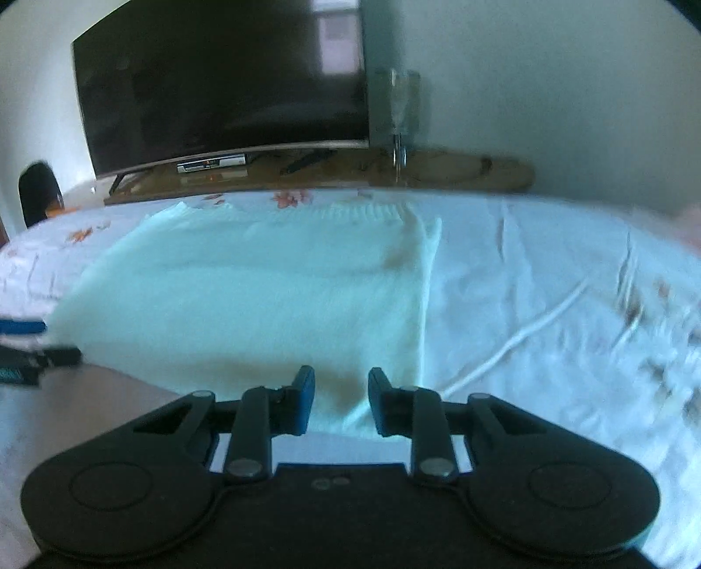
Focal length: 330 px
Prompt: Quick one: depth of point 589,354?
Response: 192 millimetres

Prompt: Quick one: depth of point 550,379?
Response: 181 millimetres

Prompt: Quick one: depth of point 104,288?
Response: 288 millimetres

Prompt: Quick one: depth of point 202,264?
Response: 310 millimetres

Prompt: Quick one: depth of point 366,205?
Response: 404 millimetres

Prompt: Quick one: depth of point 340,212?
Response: 384 millimetres

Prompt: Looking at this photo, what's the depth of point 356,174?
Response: 812 millimetres

